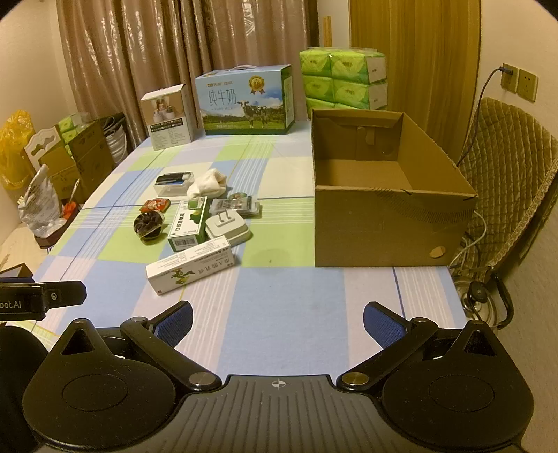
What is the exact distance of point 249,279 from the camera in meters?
0.356

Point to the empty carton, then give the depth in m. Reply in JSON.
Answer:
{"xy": [391, 223], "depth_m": 0.295}

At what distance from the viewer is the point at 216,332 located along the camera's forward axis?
0.299 metres

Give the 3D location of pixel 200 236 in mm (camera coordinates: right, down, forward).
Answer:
(-122, -8, 398)

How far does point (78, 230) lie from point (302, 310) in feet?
1.774

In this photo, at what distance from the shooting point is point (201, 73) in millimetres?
1320

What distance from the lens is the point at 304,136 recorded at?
70.4 cm

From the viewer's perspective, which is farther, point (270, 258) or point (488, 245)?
point (488, 245)

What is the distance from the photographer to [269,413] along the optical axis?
4.6 centimetres

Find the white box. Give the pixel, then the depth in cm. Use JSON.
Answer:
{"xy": [189, 269], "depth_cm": 34.6}

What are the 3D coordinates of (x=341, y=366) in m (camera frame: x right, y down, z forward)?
(0.070, 0.136, 0.256)

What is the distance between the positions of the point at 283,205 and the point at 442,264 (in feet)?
0.961

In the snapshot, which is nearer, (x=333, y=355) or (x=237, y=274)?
(x=333, y=355)

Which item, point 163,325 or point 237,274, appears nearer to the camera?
point 163,325

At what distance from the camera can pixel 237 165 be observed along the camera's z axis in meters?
0.608

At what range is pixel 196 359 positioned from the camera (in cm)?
27.3

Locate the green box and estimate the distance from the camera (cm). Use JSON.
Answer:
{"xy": [187, 223], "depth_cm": 41.5}

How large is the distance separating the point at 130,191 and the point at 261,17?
1.294 metres

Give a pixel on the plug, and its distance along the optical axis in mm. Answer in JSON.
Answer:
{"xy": [227, 227], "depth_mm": 402}

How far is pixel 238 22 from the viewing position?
1108 mm

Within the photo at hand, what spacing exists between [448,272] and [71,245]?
2.360 ft
